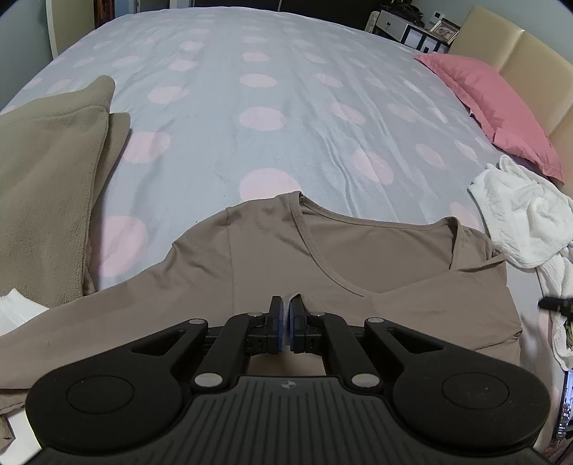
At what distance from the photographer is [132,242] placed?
237 millimetres

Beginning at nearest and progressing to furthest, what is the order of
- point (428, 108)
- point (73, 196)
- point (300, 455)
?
point (300, 455), point (73, 196), point (428, 108)

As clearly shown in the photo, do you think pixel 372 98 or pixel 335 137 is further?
pixel 372 98

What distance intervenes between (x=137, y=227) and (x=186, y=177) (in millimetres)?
85

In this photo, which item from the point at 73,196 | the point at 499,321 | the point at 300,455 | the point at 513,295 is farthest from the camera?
the point at 513,295

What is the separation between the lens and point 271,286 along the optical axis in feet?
0.79

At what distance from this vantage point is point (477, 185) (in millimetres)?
420

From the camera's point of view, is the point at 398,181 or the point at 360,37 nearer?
the point at 398,181

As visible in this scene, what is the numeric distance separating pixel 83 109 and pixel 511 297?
650 millimetres

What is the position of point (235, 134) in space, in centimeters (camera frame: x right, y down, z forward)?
(-7.7, -14.9, 35.3)

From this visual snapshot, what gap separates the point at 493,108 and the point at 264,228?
974 mm

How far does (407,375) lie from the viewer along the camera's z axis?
0.06m

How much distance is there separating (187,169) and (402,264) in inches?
11.03

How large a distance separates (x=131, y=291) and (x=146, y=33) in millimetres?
881

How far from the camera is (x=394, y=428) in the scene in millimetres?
43

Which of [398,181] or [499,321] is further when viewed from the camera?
[398,181]

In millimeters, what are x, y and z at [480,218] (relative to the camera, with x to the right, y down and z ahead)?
(343, -39, 395)

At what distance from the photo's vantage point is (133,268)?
224mm

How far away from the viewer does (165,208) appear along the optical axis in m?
0.27

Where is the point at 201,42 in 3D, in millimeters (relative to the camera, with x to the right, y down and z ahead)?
(-238, -535, 552)

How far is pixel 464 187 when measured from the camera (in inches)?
17.07

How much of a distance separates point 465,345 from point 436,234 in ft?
0.51

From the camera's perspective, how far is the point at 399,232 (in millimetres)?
317
